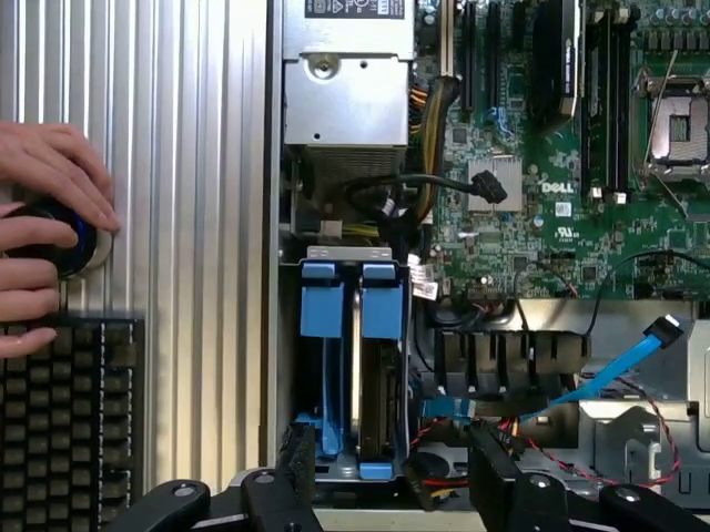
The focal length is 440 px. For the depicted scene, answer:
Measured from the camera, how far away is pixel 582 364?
0.953 ft

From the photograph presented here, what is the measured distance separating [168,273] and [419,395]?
0.251m

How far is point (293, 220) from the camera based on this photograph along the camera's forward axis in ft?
0.796

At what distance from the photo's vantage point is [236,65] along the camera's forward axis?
1.286 feet

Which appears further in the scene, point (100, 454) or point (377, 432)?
point (100, 454)

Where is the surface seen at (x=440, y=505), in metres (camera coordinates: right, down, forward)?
(0.047, 0.127, 0.234)

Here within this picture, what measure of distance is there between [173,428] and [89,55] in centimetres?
34.8

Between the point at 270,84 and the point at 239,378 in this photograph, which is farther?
the point at 239,378

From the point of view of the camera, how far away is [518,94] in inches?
14.46

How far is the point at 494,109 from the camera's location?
35.2cm

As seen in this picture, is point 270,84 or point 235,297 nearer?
point 270,84

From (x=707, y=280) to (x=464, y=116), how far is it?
248 millimetres

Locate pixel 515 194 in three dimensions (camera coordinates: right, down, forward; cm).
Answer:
(13.2, -6.3, 35.7)

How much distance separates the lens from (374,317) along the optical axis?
0.230 meters

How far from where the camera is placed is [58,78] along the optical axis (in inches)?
15.51

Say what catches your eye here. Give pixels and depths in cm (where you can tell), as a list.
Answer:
- blue cable (621, 368)
- disk (376, 387): 23.5 cm
- silver power supply (344, 101): 22.1 cm
- keyboard (67, 421): 35.5 cm
- knob (81, 254): 36.4 cm

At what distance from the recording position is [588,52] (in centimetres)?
35.4

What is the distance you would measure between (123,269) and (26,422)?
0.482 feet
